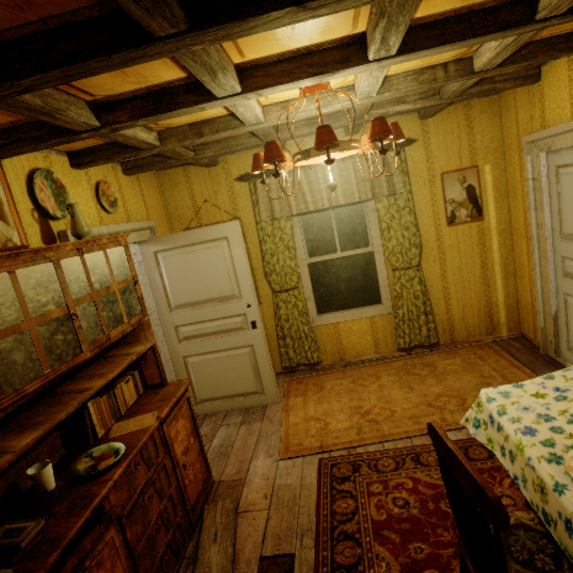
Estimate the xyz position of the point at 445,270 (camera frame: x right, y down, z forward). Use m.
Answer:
(1.97, -0.20, 4.83)

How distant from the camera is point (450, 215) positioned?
4678 mm

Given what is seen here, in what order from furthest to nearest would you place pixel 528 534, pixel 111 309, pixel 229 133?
pixel 229 133 > pixel 111 309 > pixel 528 534

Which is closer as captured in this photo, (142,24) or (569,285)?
(142,24)

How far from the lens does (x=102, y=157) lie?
322cm

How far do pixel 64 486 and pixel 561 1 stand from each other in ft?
11.3

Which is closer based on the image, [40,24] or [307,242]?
[40,24]

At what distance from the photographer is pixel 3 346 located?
1757mm

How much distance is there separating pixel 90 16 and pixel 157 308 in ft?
10.8

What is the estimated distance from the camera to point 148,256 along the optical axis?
168 inches

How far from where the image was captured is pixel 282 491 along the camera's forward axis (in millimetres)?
3113

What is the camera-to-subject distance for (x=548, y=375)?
2302 millimetres

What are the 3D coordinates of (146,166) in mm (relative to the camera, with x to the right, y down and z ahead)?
(-1421, -1213, 4055)

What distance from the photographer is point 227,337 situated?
4.38m

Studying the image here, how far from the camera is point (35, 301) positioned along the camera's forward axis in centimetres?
196

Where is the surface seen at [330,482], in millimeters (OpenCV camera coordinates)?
(352, 1536, 3073)

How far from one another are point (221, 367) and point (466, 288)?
10.3 ft

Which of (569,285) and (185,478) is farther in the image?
(569,285)

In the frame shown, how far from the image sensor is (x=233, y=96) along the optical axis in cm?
224

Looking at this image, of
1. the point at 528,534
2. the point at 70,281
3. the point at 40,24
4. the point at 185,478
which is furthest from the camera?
the point at 185,478

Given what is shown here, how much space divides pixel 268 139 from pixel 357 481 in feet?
10.2

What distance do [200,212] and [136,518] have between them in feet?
11.6

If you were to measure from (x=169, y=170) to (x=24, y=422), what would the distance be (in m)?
3.55
